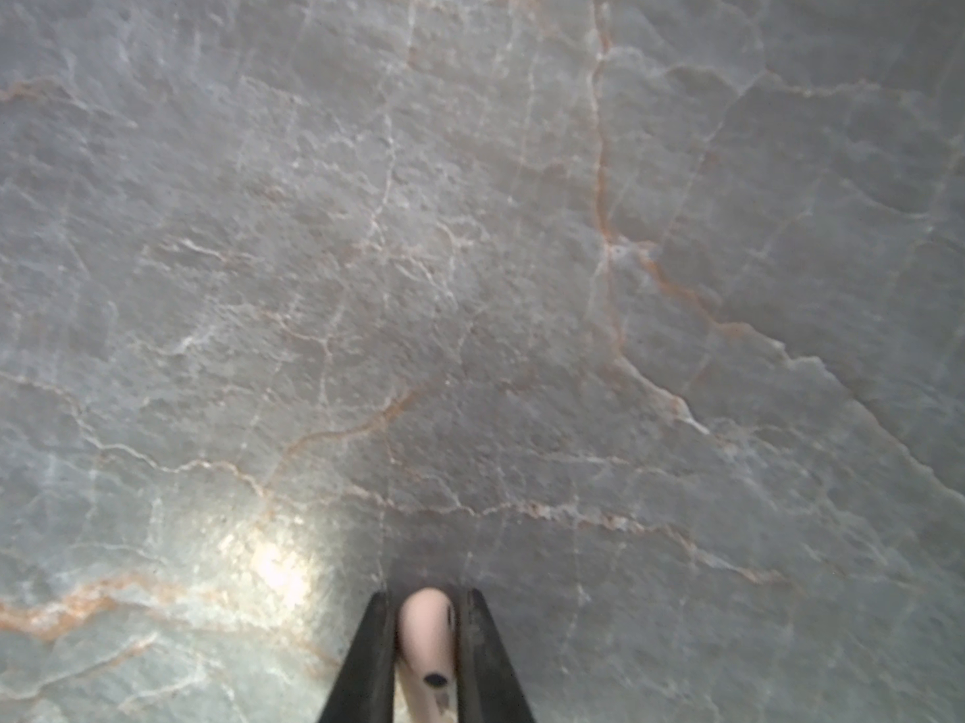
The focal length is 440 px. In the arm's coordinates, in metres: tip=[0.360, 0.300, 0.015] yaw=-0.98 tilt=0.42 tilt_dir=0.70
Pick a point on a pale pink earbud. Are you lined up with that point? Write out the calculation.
Pale pink earbud: pixel (426, 616)
Spot straight below the gripper: (418, 617)
Error right in the picture ≈ 0.002 m
Error up in the picture ≈ 0.001 m
Picture right, in the arm's axes = (cos(yaw), sin(yaw)) = (cos(-0.98), sin(-0.98)) = (0.557, -0.830)
Picture up, in the arm's axes = (-sin(yaw), cos(yaw)) = (0.830, 0.557)
Move = error right × picture right + error up × picture up = 0.002 × (0.557, -0.830) + 0.001 × (0.830, 0.557) = (0.002, -0.001) m
New position = tip + move = (0.360, 0.300) + (0.002, -0.001) = (0.362, 0.299) m
Length of the move = √(0.002² + (-0.001)²) = 0.002 m
Lined up (within 0.02 m)? 0.002 < 0.02, so yes
